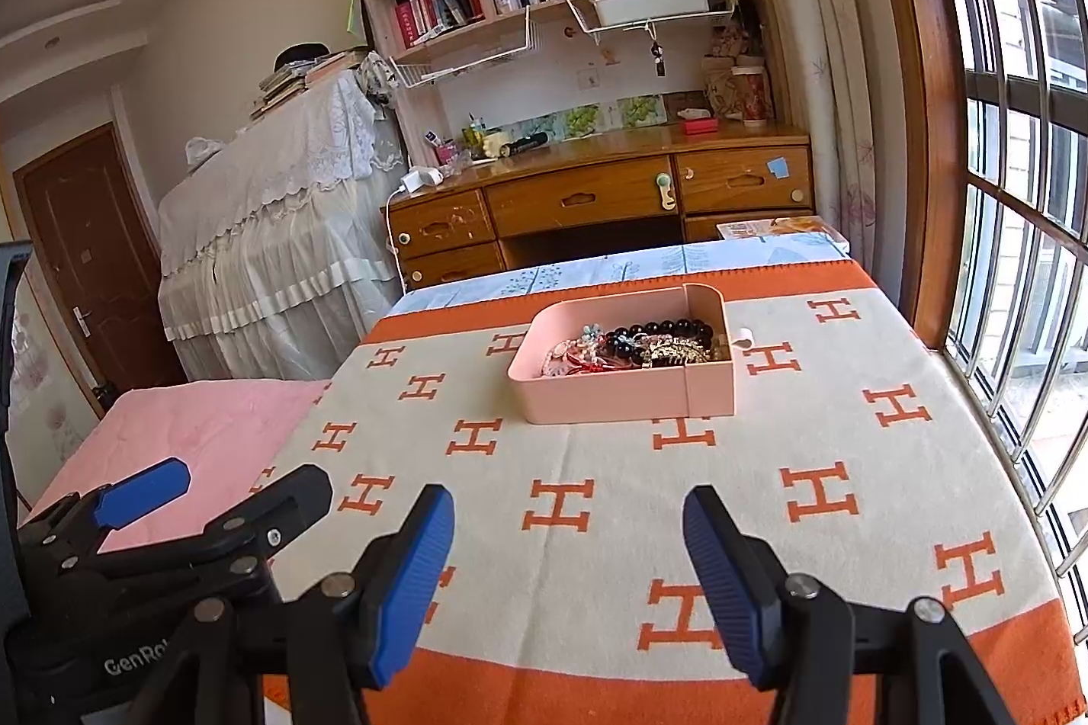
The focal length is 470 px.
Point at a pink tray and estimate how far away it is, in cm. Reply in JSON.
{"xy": [674, 391], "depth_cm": 33.8}
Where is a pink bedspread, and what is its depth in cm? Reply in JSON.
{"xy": [225, 429], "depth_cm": 79.5}
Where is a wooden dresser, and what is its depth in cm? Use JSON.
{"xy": [594, 195], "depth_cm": 111.0}
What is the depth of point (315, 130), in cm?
122.6
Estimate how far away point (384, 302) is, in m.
1.41
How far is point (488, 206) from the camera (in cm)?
118.6
